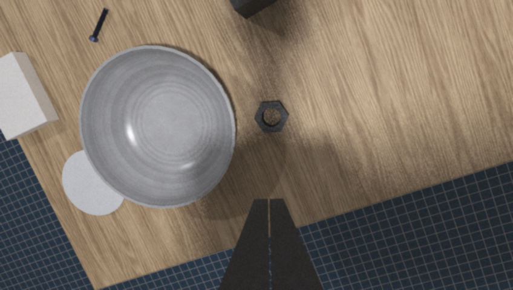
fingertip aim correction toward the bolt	Left: 18.7 centimeters / up: 8.5 centimeters
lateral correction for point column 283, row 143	Right: 1.9 centimeters
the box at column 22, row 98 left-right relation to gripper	Left
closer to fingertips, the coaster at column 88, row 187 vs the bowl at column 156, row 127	The bowl
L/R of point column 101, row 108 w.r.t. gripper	Left
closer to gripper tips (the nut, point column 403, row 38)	The nut
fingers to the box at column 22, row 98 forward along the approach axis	23.0 centimeters
